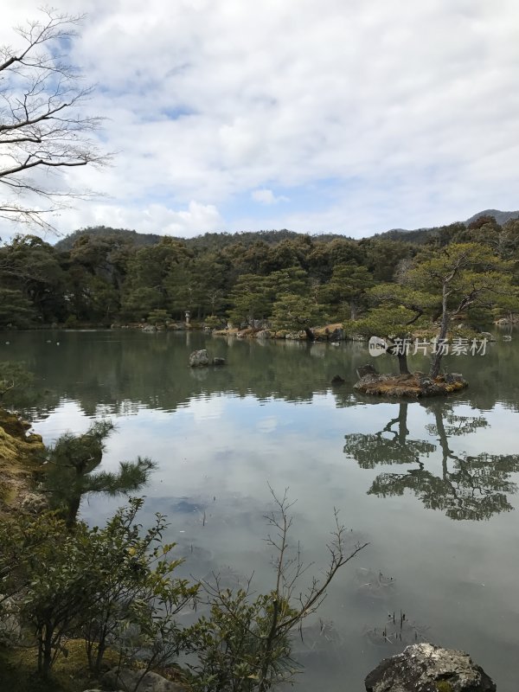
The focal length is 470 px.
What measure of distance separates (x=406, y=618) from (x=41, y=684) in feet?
9.06

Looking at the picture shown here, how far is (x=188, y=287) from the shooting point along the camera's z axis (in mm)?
44312

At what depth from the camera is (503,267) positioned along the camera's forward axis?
13.6m

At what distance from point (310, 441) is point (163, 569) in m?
6.76

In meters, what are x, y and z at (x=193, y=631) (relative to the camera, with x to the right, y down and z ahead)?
(-0.35, 1.52, 2.50)

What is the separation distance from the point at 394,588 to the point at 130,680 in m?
2.55

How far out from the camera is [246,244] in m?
69.3

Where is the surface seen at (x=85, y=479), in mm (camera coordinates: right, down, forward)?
(-1682, 1290, 4543)

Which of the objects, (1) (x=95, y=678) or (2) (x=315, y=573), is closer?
(1) (x=95, y=678)

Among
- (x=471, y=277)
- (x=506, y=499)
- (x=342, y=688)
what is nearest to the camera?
(x=342, y=688)

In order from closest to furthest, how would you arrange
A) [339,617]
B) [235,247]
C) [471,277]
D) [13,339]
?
[339,617]
[471,277]
[13,339]
[235,247]

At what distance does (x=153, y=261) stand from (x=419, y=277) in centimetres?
3831

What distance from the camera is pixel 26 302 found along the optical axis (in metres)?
39.0

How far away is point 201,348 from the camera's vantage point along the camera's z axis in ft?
90.9

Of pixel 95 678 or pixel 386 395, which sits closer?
pixel 95 678

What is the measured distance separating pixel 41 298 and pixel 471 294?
40.9 meters

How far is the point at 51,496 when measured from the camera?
4.79 m

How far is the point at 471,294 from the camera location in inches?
559

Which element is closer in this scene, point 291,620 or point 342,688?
point 291,620

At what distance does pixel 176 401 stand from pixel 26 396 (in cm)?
532

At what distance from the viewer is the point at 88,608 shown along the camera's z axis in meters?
2.36

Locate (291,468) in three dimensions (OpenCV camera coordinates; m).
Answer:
(0.50, 1.95, 7.49)

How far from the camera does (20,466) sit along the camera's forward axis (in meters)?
6.40
